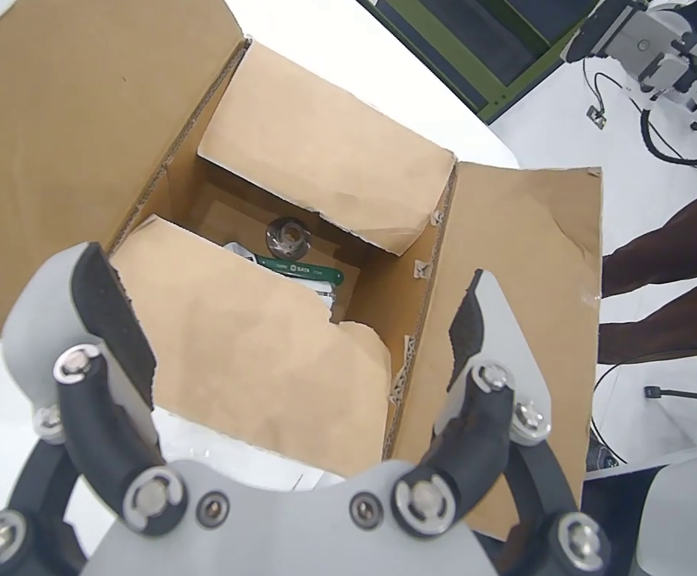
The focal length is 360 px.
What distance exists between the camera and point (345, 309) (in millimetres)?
439

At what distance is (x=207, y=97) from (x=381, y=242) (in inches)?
7.62

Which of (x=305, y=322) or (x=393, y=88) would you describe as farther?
(x=393, y=88)

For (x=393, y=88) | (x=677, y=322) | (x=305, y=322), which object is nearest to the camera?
(x=305, y=322)

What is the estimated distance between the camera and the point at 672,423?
5.215ft

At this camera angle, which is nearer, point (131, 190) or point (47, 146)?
point (47, 146)

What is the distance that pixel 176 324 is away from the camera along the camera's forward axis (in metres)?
0.24

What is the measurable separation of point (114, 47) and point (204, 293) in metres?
0.17

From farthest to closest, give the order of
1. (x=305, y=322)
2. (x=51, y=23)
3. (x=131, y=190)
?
(x=305, y=322), (x=131, y=190), (x=51, y=23)

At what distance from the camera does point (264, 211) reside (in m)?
0.41

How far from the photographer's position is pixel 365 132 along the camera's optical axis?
346mm

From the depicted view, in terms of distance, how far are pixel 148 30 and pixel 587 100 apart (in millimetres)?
2456

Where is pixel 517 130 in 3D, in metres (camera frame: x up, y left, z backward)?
(0.721, -0.775, -1.705)

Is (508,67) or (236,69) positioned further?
(508,67)

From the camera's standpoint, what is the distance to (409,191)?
34.7 cm

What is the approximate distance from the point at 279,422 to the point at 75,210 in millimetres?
193

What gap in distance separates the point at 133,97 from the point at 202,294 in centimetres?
14.2

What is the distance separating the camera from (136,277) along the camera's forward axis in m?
0.24

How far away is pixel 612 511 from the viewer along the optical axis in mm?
686

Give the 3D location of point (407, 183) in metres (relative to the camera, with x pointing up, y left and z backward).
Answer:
(0.100, -0.056, -0.348)

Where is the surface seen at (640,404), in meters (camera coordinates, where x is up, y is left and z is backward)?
(-0.456, -1.149, -1.564)

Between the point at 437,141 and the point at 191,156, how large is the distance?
1.437 ft

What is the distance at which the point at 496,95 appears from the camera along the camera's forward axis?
1.00m
